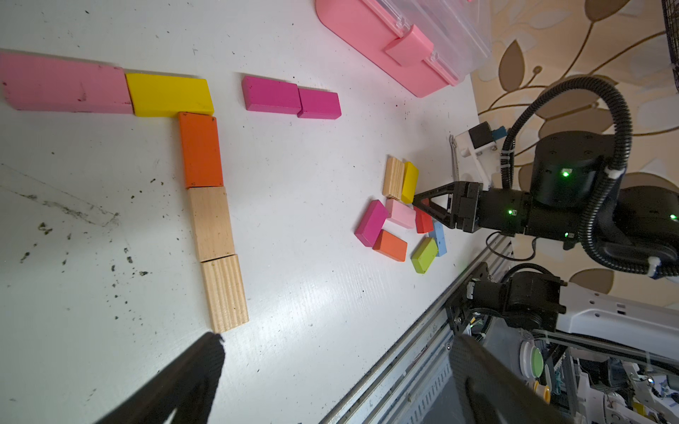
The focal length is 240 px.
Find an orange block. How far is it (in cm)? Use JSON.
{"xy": [201, 156], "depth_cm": 20.7}
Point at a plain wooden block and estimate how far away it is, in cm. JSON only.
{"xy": [213, 236], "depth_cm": 20.7}
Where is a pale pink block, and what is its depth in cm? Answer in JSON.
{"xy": [57, 80], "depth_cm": 15.8}
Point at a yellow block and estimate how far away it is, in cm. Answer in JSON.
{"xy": [163, 96], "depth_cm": 19.4}
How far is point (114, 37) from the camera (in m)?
0.189
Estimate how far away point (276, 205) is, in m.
0.260
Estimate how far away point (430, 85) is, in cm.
41.8
